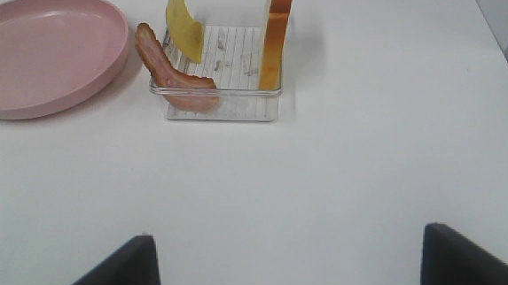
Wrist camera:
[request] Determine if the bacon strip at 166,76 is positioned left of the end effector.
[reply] yep
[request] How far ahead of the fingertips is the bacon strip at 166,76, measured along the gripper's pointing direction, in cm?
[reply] 34.6 cm
